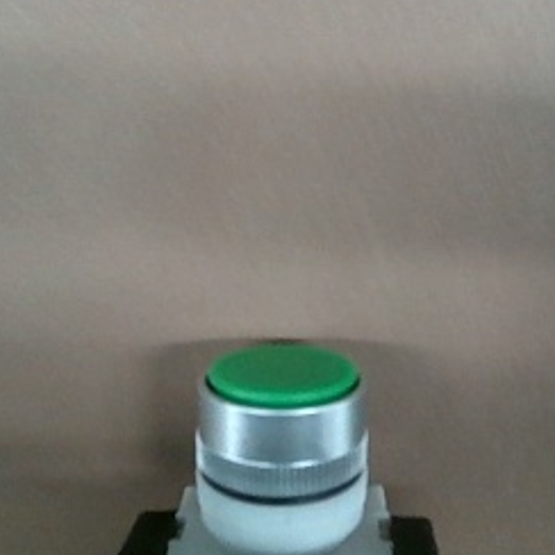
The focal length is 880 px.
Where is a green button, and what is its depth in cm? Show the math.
Location: (274, 374)
Endpoints: (208, 376), (358, 376)
Apparent size = 358 - 208 = 150 px
True size ≈ 2.4 cm
Distance = focal length * true size / apparent size = 880 * 2.4 / 150 = 14.1 cm
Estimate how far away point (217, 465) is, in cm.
13.6
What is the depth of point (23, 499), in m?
0.16
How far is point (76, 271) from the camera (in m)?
0.15
